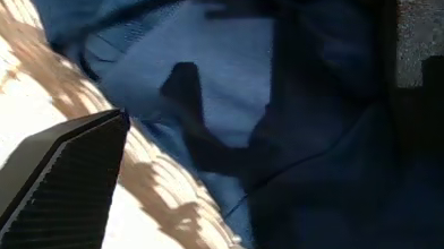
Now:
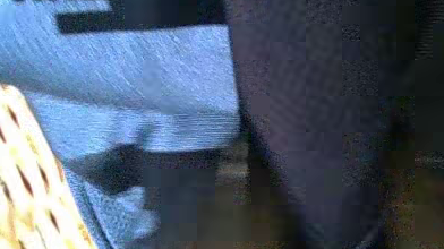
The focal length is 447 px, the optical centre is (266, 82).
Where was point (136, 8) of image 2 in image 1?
[217, 94]
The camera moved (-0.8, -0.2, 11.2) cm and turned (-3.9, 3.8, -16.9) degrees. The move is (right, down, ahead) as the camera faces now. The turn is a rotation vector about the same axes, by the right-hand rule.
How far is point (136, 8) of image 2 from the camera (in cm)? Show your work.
Same point in image 1: (217, 94)
Lens distortion: small
Corrected for the turn = (217, 94) rotated by (3.9, -3.8, 16.9) degrees = (190, 45)
Shift in x = 190 − 136 = 54 px
Pixels from centre = 190 − 266 = -76 px
Depth = (focal length × move right − pixels from centre × move ahead) ÷ shift = (447 × (-0.8) − (-76) × 11.2) ÷ 54 = (-357.6 − (-851.2)) ÷ 54 = 493.6 ÷ 54 = 9.1 cm
